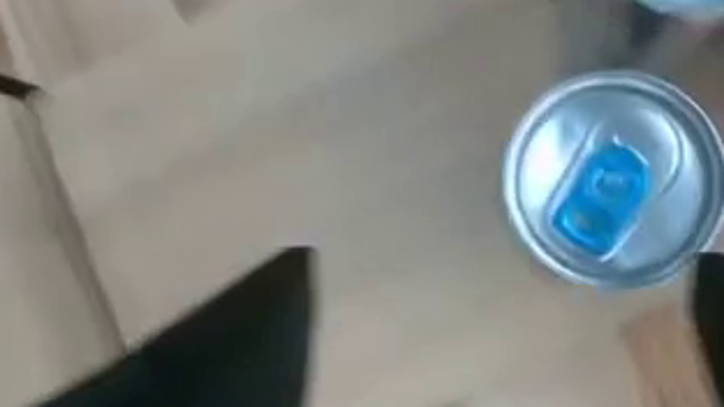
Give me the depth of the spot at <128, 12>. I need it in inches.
15.3in
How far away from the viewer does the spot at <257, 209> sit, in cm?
32.6cm
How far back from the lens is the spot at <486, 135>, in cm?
30.8cm
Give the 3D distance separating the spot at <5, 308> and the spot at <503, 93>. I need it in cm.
26.6cm
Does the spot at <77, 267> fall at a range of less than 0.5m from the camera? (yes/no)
yes
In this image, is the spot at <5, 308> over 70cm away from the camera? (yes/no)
no
